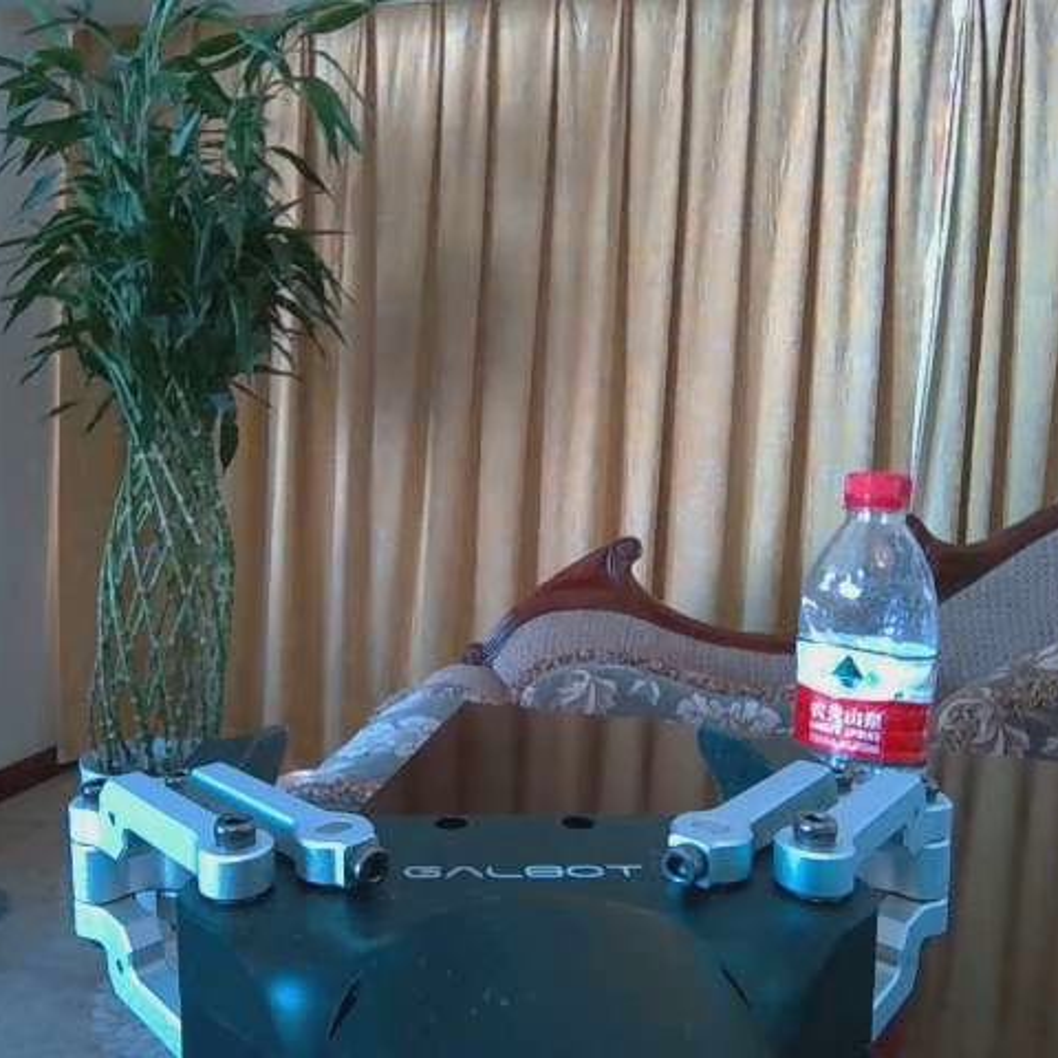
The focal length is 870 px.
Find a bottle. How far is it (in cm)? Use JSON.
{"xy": [867, 644], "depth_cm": 43.6}
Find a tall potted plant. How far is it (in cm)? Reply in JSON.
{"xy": [166, 247], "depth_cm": 180.4}
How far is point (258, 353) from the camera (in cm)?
195.5
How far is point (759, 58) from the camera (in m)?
2.27
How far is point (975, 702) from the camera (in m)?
1.50
